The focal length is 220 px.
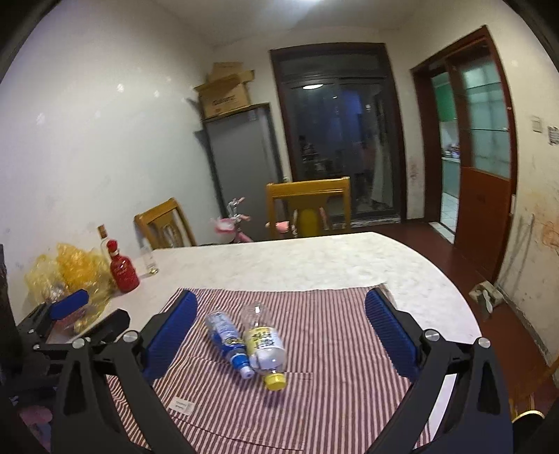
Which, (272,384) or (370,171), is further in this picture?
(370,171)

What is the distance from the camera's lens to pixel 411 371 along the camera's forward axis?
2.46 inches

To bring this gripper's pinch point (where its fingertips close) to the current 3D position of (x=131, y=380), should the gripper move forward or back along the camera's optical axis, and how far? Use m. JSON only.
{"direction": "back", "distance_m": 0.083}

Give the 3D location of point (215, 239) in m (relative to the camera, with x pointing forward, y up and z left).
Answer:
(2.015, -0.082, 0.655)

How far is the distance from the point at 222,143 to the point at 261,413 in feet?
6.751

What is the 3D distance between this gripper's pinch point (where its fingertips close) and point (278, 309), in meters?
0.388

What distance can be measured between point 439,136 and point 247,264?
115.66 inches

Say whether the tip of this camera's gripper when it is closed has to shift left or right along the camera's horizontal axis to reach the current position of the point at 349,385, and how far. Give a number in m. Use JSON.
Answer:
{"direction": "right", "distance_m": 0.107}

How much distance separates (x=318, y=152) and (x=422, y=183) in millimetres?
1506

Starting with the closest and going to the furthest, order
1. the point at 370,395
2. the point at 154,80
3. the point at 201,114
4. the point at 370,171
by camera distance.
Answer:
the point at 370,395 < the point at 154,80 < the point at 201,114 < the point at 370,171

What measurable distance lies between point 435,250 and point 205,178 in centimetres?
248.7

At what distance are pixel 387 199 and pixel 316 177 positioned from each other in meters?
1.100

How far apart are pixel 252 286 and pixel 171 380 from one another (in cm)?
34.9

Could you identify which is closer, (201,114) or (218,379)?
(218,379)

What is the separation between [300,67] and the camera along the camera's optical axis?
219.9 centimetres

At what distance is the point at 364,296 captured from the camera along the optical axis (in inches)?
18.62

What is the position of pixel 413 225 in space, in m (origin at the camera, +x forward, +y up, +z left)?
(2.529, 0.085, -1.780)

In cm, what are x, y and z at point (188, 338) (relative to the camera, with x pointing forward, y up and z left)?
(41.7, -24.9, 21.9)

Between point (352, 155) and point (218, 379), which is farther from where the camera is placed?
point (352, 155)

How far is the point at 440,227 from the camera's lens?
2.310 metres

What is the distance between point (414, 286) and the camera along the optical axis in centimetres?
45.5

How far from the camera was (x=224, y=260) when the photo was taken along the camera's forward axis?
0.775 meters

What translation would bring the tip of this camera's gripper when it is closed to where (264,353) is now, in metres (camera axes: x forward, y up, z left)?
(0.169, -0.156, 0.031)

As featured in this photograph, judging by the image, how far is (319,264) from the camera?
64.3 cm

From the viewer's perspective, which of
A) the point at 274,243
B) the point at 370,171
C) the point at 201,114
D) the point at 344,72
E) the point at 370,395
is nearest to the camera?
the point at 370,395

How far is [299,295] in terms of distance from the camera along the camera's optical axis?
52.4 cm

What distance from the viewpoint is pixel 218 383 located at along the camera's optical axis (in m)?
0.304
